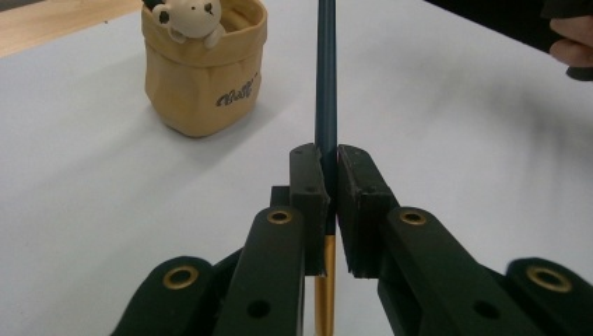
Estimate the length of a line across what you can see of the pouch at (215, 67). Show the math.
Physical size ≈ 7.7 cm
Edges: (146, 72), (260, 65)
Apparent size = √((260 - 146)² + (72 - 65)²) = 114 px
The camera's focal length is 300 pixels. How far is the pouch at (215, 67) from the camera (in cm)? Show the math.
Distance from the camera = focal length · physical size / apparent size = 300 · 7.7 / 114 = 20.3 cm
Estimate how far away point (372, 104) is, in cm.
29.2
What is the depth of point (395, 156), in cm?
25.5
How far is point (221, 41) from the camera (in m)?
0.174
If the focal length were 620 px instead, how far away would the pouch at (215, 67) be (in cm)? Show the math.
Distance from the camera = focal length · physical size / apparent size = 620 · 7.7 / 114 = 41.9 cm
